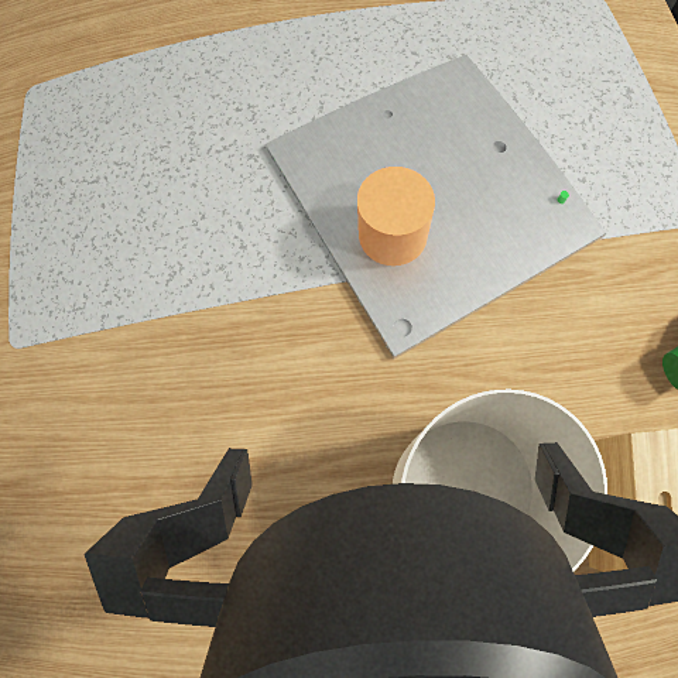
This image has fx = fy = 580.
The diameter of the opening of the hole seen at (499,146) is 0.4 inches.
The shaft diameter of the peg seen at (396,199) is 1.9 inches.
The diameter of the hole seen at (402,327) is 0.5 inches.
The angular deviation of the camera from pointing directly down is 14 degrees.
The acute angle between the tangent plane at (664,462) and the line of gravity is 90 degrees.
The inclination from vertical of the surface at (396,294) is 90 degrees.
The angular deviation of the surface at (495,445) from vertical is 90 degrees.
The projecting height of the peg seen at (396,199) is 2.0 inches.
